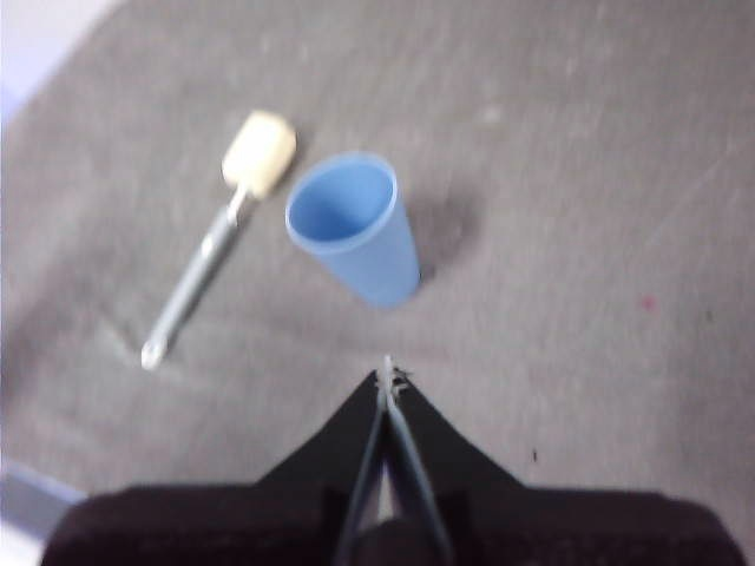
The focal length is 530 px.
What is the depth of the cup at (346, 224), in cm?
41.2
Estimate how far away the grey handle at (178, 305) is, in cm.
50.0
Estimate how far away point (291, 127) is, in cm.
58.7
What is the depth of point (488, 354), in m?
0.386
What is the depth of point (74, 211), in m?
0.632
